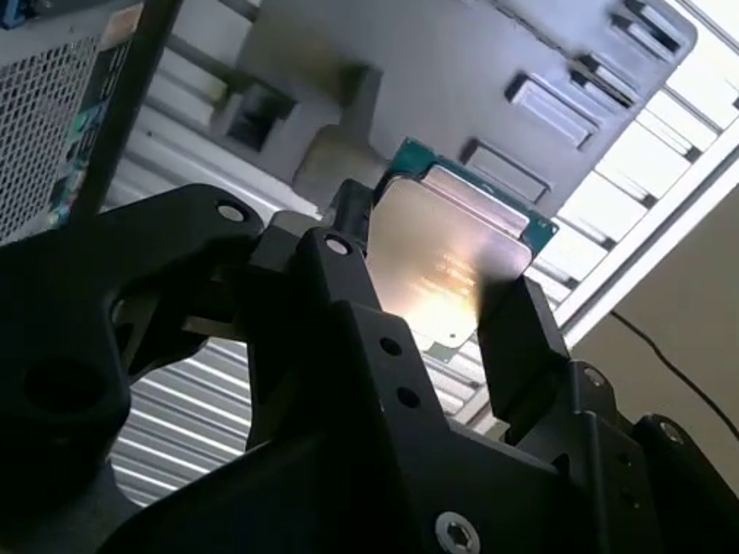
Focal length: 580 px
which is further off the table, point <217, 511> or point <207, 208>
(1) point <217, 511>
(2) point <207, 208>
(1)
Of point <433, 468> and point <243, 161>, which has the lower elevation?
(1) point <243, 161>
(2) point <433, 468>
(1)
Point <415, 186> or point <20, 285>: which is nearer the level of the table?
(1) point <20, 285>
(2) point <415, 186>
(2)
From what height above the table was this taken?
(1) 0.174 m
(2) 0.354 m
(2)
